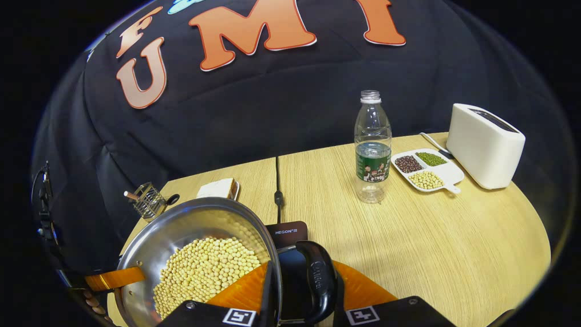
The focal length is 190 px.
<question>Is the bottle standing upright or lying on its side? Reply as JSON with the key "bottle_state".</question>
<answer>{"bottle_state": "upright"}</answer>
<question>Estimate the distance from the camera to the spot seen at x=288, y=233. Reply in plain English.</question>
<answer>I'd say 23.1 cm.</answer>
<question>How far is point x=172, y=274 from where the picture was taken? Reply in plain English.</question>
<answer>Maybe 18.3 cm.</answer>
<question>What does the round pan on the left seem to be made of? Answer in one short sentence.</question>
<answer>It seems to be made of shiny metal.</answer>
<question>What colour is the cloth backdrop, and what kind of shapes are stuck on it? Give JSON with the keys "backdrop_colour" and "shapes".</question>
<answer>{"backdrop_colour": "black", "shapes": "letters"}</answer>
